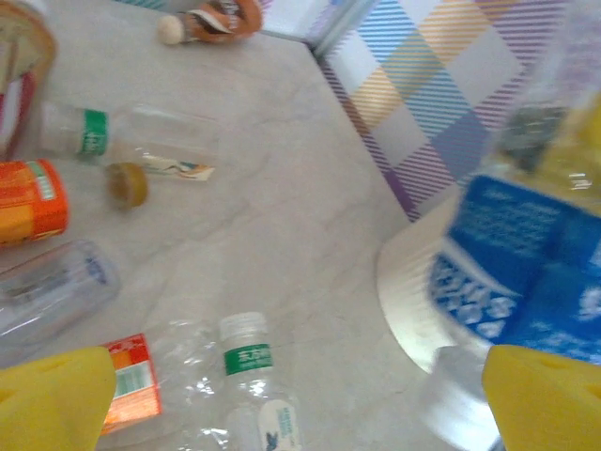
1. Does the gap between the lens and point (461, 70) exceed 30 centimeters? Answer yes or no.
Yes.
